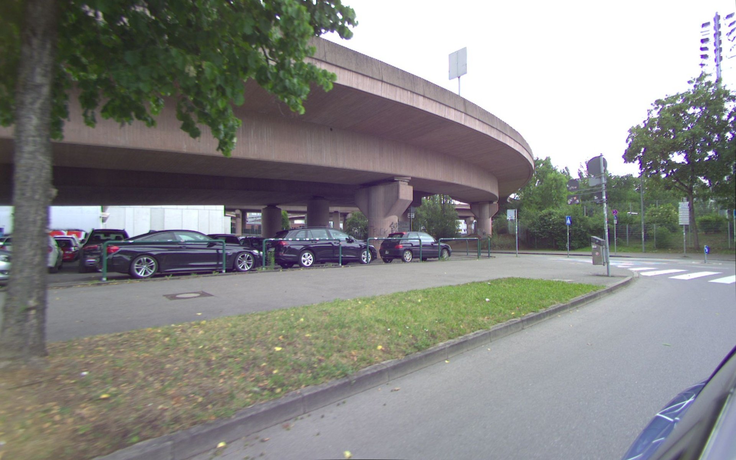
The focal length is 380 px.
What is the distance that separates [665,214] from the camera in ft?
119

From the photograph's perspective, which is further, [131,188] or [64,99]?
[131,188]

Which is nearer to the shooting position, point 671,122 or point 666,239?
point 671,122

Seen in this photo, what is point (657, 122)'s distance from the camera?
1142 inches

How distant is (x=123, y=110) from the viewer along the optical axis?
183 inches

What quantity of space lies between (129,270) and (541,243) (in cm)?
4361

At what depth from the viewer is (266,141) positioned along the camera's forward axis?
16.8 metres

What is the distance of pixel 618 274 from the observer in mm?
11392

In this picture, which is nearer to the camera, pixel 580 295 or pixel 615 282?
pixel 580 295

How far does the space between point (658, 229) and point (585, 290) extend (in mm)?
34324

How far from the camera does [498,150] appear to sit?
97.2 ft

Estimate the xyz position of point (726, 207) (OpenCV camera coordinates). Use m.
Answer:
(34.38, -1.62, 36.01)

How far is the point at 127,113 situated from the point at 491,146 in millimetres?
26923

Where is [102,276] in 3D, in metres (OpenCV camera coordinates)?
(-7.67, 1.45, 11.18)

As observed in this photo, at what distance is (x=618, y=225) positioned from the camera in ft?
127

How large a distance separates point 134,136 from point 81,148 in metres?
1.70

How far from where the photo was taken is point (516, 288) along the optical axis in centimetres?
806

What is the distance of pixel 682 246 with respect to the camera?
33054mm

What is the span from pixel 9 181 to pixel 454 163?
2707 cm

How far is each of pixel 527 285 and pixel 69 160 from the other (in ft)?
54.2

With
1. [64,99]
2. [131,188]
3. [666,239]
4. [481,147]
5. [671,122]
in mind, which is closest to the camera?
[64,99]

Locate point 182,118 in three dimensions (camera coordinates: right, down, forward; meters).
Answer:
(-2.21, -1.26, 4.65)

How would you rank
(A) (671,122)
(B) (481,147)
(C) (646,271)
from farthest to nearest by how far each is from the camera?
(A) (671,122) → (B) (481,147) → (C) (646,271)
